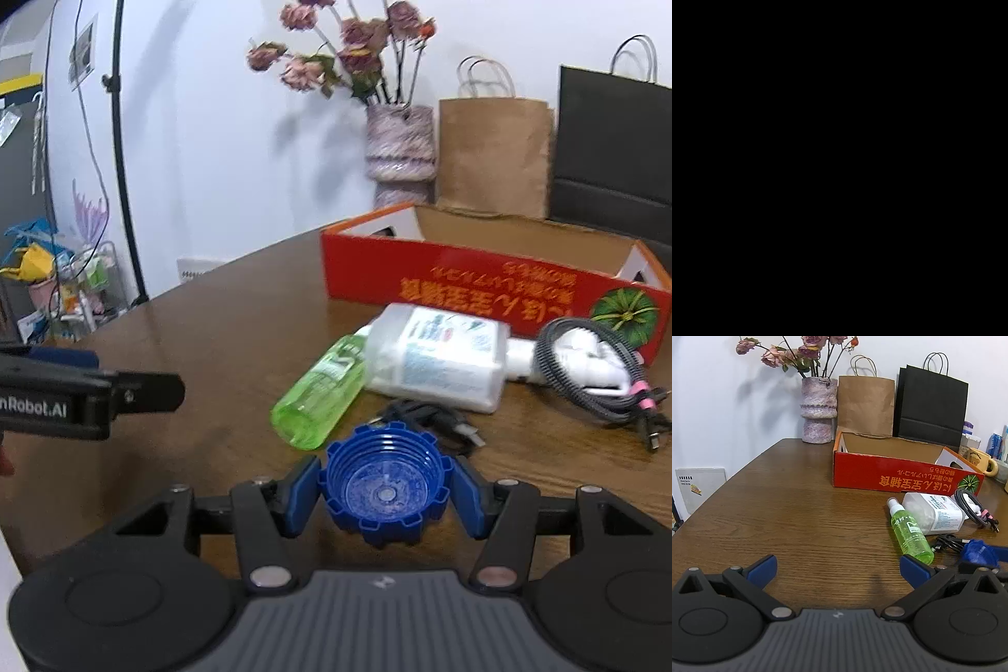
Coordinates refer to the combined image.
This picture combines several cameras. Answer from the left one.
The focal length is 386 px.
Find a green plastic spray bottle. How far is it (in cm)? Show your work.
Position in the image: (322, 395)
Edge pixels: (307, 371), (347, 409)
Size in the image = √((347 - 307)² + (409 - 371)²) = 55 px
Actual size ≈ 3.2 cm
Depth = focal length · actual size / size in the image = 386 · 3.2 / 55 = 22.5 cm
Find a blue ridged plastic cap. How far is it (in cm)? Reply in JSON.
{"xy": [383, 483], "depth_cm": 13.7}
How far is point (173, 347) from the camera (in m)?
0.313
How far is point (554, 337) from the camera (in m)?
0.236
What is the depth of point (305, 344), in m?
0.307
